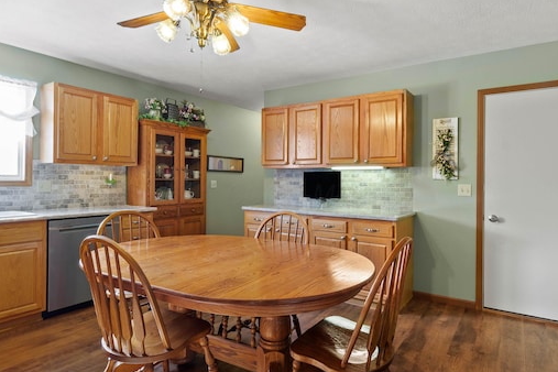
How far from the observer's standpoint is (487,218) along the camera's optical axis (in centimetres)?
319

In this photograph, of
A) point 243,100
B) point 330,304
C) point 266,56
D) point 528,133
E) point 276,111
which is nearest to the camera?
point 330,304

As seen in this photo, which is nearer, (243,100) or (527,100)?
(527,100)

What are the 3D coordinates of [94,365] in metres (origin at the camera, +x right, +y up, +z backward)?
(-1.17, -1.15, -2.31)

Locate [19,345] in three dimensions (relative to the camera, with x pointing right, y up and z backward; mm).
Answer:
(-1855, -1142, -2629)

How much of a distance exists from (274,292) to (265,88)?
3741 mm

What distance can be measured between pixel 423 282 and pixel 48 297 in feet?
11.2

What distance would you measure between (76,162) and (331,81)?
2840 mm

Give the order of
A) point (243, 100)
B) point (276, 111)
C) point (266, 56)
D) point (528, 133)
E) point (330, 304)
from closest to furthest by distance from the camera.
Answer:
point (330, 304) → point (528, 133) → point (266, 56) → point (276, 111) → point (243, 100)

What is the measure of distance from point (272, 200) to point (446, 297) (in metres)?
2.33

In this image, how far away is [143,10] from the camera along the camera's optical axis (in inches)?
106

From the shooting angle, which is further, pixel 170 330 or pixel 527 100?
pixel 527 100

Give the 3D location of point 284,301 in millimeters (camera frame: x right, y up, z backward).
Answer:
(23, -431, -1327)

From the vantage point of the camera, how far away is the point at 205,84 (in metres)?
4.59

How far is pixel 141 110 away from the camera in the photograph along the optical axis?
4488 millimetres

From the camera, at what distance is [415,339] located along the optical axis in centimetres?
263

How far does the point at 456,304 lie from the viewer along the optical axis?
10.9 ft

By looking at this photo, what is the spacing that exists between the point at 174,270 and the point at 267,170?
3.13 m

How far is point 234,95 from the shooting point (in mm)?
5177

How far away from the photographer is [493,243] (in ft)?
10.3

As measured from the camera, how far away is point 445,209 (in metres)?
3.42

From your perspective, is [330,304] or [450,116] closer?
[330,304]

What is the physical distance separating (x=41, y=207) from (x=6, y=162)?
0.50 m
